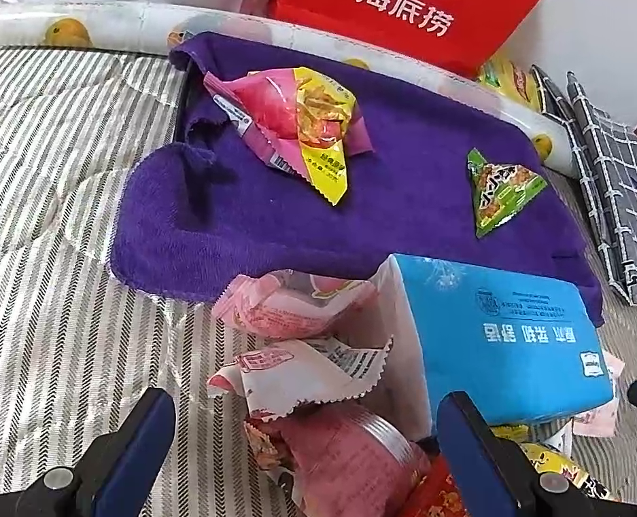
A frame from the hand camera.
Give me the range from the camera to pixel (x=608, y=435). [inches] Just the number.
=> 10.3
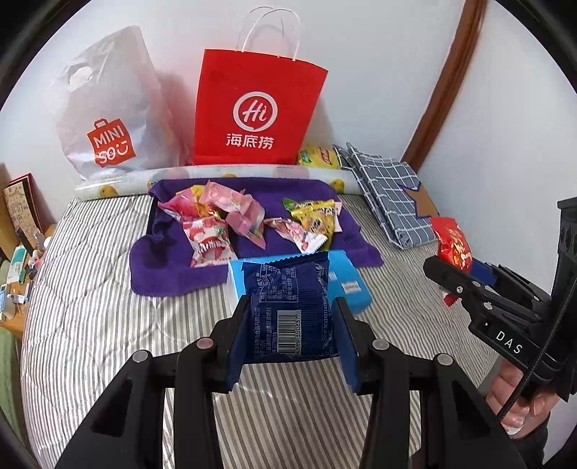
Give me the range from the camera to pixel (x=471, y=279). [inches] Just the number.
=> 4.6
